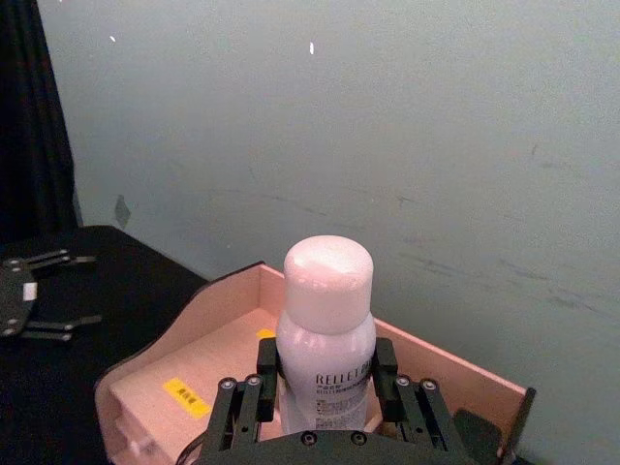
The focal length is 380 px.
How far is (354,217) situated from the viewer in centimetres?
43.7

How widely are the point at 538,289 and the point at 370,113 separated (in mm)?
228

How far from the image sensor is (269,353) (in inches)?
5.88

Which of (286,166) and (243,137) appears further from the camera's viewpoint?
(243,137)

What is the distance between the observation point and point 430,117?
1.158 feet

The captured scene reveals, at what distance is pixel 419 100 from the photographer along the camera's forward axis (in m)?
0.355

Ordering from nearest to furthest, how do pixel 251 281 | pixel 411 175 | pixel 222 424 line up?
pixel 222 424 < pixel 411 175 < pixel 251 281

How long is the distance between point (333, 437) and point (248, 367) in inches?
10.26

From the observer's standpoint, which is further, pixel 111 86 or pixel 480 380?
pixel 111 86

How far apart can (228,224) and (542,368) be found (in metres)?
0.436

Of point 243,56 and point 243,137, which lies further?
point 243,137

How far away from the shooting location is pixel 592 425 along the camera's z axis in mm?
335

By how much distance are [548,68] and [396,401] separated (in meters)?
0.284

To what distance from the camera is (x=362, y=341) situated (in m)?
0.143

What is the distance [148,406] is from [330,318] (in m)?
0.235

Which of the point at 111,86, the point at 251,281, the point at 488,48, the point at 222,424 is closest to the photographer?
the point at 222,424

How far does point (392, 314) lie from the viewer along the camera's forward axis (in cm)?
43.8

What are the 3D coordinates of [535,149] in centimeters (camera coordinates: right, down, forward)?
(18.5, -6.8, 30.8)

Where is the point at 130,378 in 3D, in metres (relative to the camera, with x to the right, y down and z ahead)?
(-0.151, 0.124, 0.322)

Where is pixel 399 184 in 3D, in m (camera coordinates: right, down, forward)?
(0.094, -0.050, 0.391)

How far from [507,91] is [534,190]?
0.084 m

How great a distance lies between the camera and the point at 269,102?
47.0 cm

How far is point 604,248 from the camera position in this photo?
29.7 centimetres
